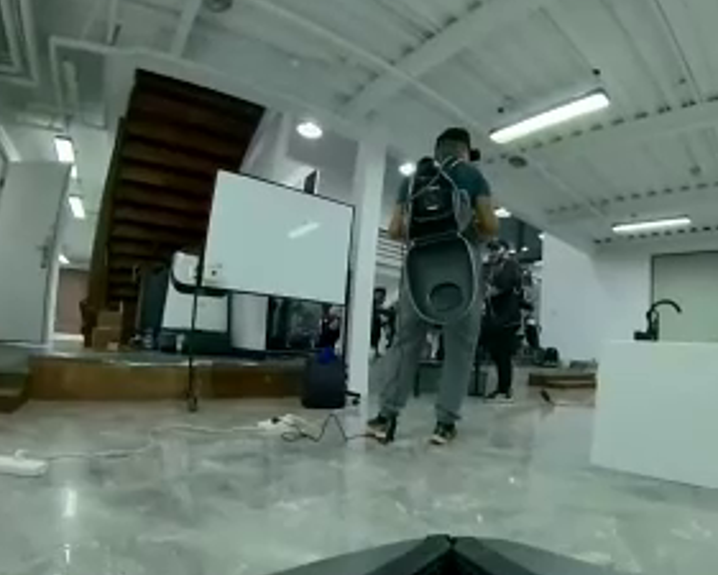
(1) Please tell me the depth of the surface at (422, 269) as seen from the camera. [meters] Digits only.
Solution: 1.82
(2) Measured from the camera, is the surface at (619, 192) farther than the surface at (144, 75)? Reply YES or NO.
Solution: YES
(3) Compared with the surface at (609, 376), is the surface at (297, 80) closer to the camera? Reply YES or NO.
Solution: NO
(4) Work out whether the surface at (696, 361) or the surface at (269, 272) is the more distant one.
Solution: surface at (269, 272)
